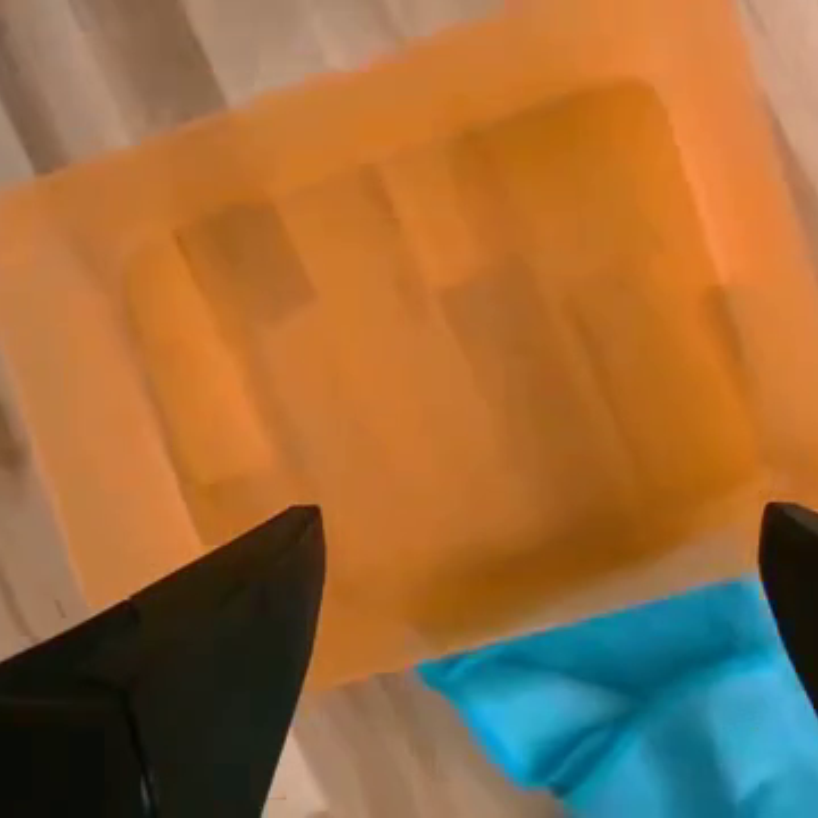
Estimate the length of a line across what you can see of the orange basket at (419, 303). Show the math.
Actual size ≈ 32.3 cm
Edges: (41, 469), (796, 234)
Size in the image = √((796 - 41)² + (469 - 234)²) = 791 px
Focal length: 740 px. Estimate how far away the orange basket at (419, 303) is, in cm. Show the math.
Distance = focal length × actual size / size in the image = 740 × 32.3 / 791 = 30.2 cm
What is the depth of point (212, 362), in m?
0.303
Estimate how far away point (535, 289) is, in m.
0.291
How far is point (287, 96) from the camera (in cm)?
29.6
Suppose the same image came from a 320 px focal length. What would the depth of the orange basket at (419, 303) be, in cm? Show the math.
Distance = focal length × actual size / size in the image = 320 × 32.3 / 791 = 13.1 cm
